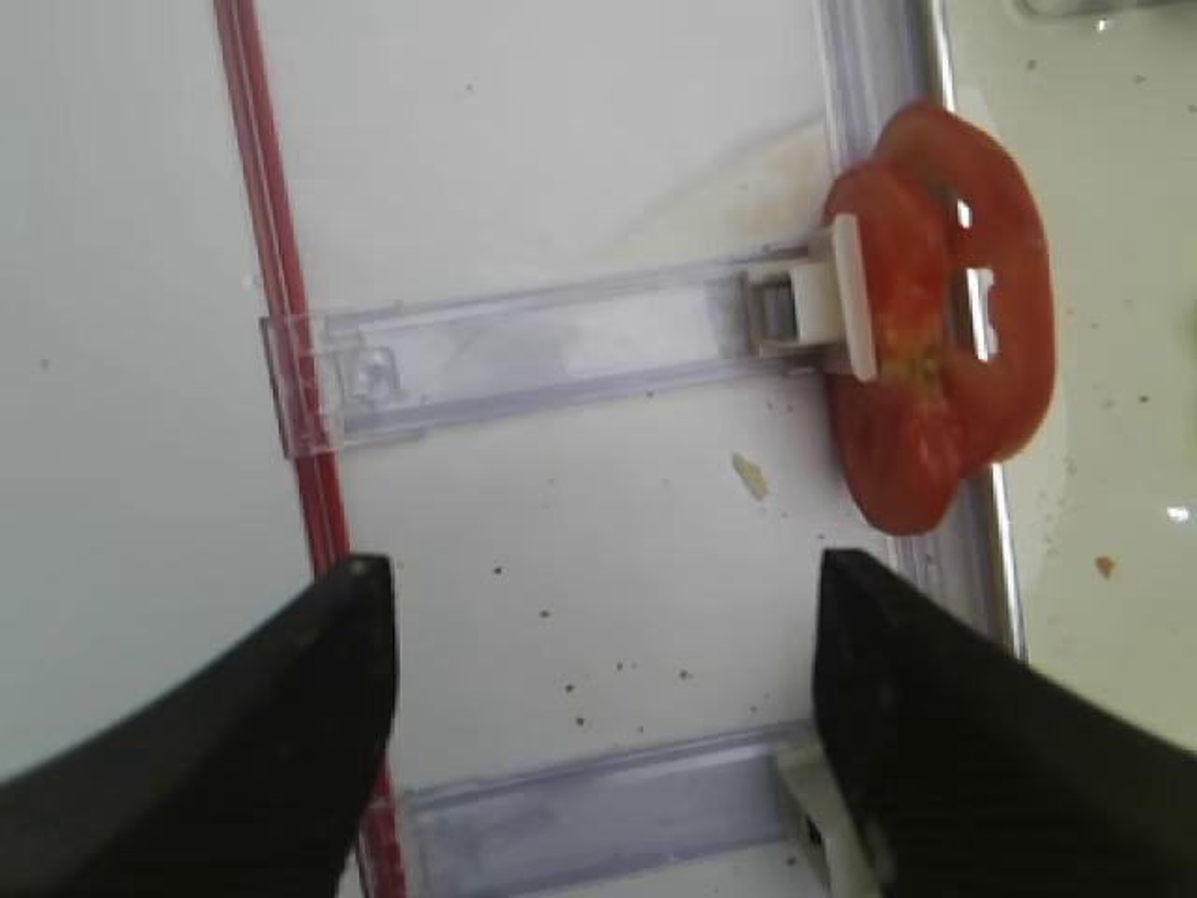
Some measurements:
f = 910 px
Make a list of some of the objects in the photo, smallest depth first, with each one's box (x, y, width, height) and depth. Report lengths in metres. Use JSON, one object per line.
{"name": "red tomato slice", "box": [825, 103, 230, 432], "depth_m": 0.210}
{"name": "white plastic clip", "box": [750, 215, 127, 167], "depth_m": 0.221}
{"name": "white plastic clip", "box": [774, 746, 107, 152], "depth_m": 0.235}
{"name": "clear plastic strip", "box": [264, 245, 546, 211], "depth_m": 0.257}
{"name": "red strip", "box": [213, 0, 193, 898], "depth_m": 0.260}
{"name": "clear plastic strip", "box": [815, 0, 109, 168], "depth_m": 0.264}
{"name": "clear plastic strip", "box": [404, 724, 411, 174], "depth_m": 0.272}

